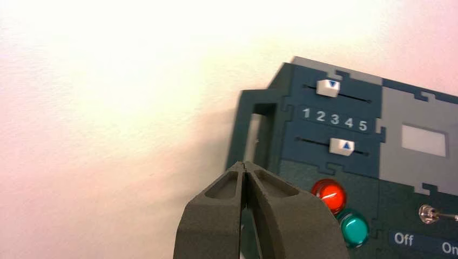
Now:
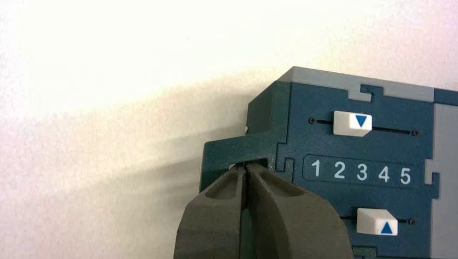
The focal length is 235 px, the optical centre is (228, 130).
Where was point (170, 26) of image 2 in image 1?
[195, 13]
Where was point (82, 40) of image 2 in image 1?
[138, 19]
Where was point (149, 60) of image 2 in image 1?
[180, 32]
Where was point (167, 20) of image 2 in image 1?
[193, 9]
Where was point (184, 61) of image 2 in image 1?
[204, 34]
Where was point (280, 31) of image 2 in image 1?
[268, 18]
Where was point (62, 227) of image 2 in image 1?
[118, 132]
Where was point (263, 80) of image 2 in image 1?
[256, 47]
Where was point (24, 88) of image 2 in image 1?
[100, 46]
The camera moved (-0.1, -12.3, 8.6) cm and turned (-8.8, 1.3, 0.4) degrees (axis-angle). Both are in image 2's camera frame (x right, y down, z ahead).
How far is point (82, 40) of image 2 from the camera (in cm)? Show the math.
Same point in image 1: (138, 19)
Lens distortion: small
Without the rotation = (138, 19) rotated by (8.8, -1.3, -0.4) degrees = (122, -30)
Parallax in y = -30 − 40 = -70 px
Pixels from centre = -30 − 130 = -160 px
Depth = (focal length × move down − pixels from centre × move ahead) ÷ parallax = (235 × (-12.3) − (-160) × 8.6) ÷ (-70) = (-2890.5 − (-1376)) ÷ (-70) = -1514.5 ÷ (-70) = 21.6 cm
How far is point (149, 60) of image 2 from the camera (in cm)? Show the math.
Same point in image 1: (180, 32)
Lens distortion: small
Without the rotation = (180, 32) rotated by (8.8, -1.3, -0.4) degrees = (169, -14)
Parallax in y = -14 − 60 = -74 px
Pixels from centre = -14 − 130 = -144 px
Depth = (focal length × move down − pixels from centre × move ahead) ÷ parallax = (235 × (-12.3) − (-144) × 8.6) ÷ (-74) = (-2890.5 − (-1238.4)) ÷ (-74) = -1652.1 ÷ (-74) = 22.3 cm
